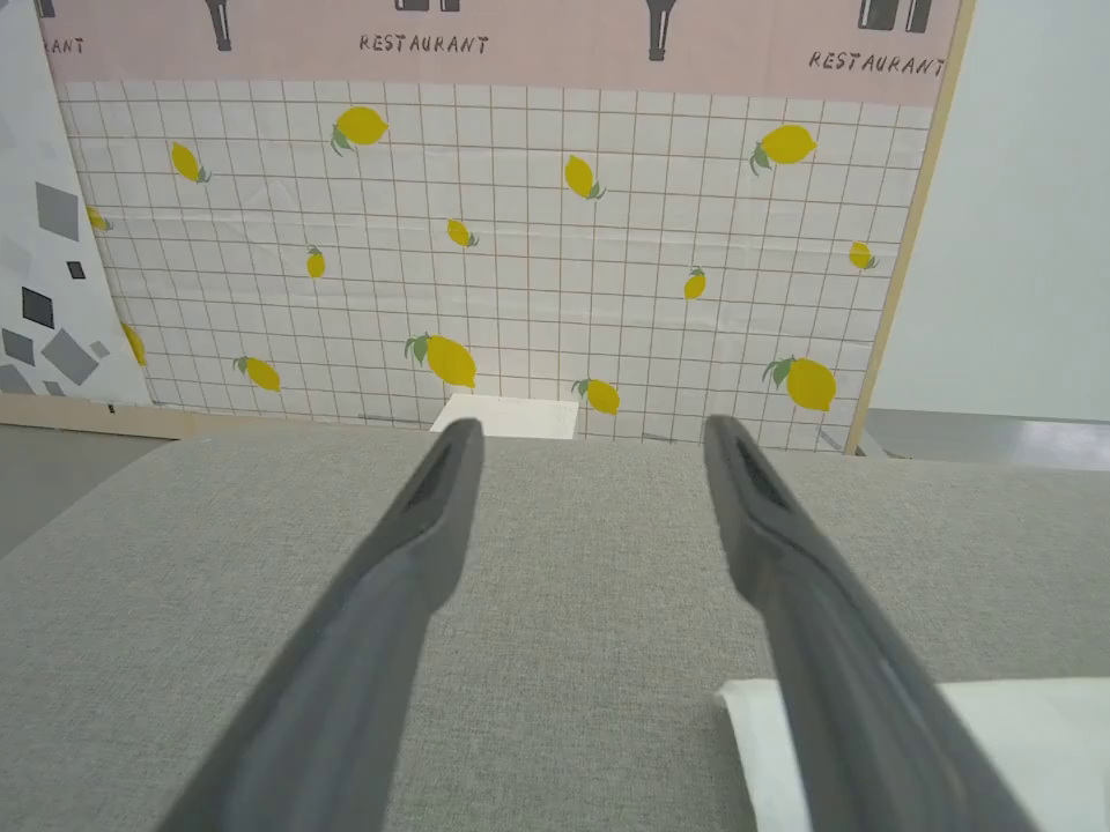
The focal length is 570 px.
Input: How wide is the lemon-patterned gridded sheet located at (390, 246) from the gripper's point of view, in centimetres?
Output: My estimate is 47.2 centimetres.
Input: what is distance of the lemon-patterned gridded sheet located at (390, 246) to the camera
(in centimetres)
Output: It's 88.6 centimetres away.
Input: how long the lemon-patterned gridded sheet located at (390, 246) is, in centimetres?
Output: I make the lemon-patterned gridded sheet located at (390, 246) about 125.6 centimetres.
